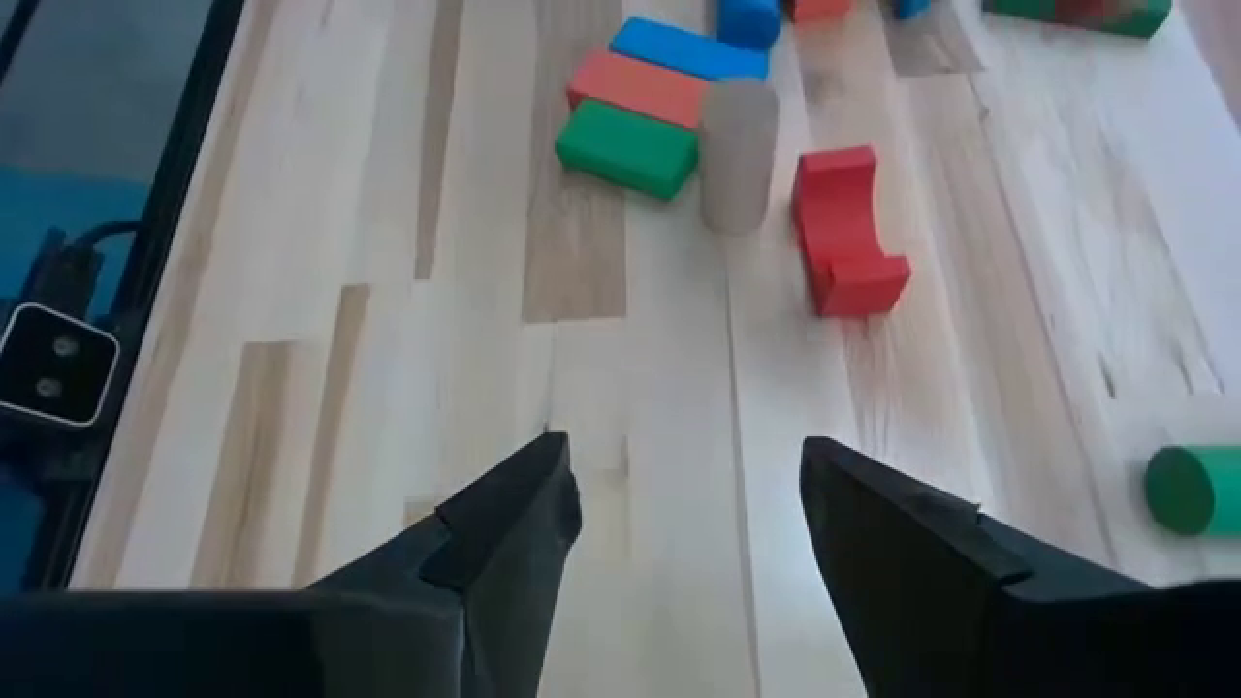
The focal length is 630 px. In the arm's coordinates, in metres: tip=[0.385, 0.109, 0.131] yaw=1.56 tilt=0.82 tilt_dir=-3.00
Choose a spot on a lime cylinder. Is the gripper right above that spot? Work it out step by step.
Lime cylinder: at (1191, 472)
Spot straight below the gripper: (714, 560)
Offset right in the picture ≈ 0.153 m
Offset up in the picture ≈ 0.023 m
Picture right, in the arm's axes = (cos(yaw), sin(yaw)) = (cos(1.56), sin(1.56)) = (0.011, 1.000)
Picture up, in the arm's axes = (-sin(yaw), cos(yaw)) = (-1.000, 0.011)
Move = offset right · picture right + offset up · picture up = 0.153 · (0.011, 1.000) + 0.023 · (-1.000, 0.011) = (-0.021, 0.153) m
New position = tip + move = (0.385, 0.109) + (-0.021, 0.153) = (0.364, 0.262) m
Length of the move = √((-0.021)² + 0.153²) = 0.154 m
Lined up (within 0.02 m)? 0.154 ≥ 0.02, so no
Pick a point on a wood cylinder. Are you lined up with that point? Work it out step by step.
Wood cylinder: at (739, 125)
Spot straight below the gripper: (714, 560)
Offset right in the picture ≈ 0.018 m
Offset up in the picture ≈ 0.140 m
Picture right, in the arm's axes = (cos(yaw), sin(yaw)) = (cos(1.56), sin(1.56)) = (0.011, 1.000)
Picture up, in the arm's axes = (-sin(yaw), cos(yaw)) = (-1.000, 0.011)
Move = offset right · picture right + offset up · picture up = 0.018 · (0.011, 1.000) + 0.140 · (-1.000, 0.011) = (-0.140, 0.020) m
New position = tip + move = (0.385, 0.109) + (-0.140, 0.020) = (0.245, 0.129) m
Length of the move = √((-0.140)² + 0.020²) = 0.141 m
Lined up (within 0.02 m)? 0.141 ≥ 0.02, so no
